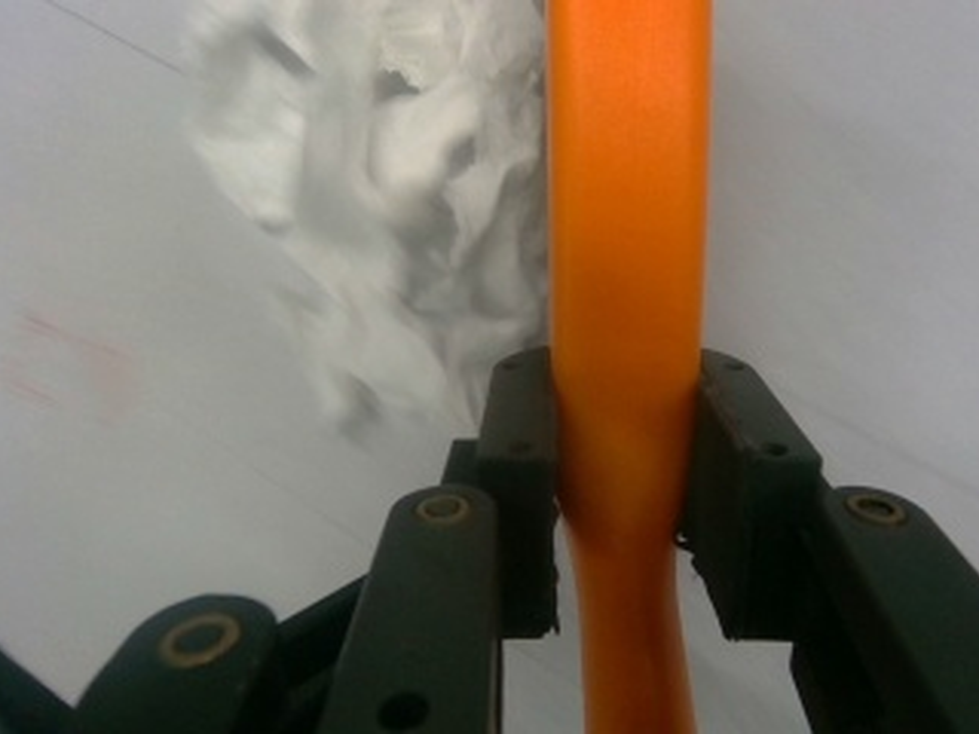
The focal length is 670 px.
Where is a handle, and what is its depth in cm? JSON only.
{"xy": [631, 276], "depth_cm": 9.0}
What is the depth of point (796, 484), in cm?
7.5
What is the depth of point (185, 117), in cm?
19.5
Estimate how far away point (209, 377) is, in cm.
19.7
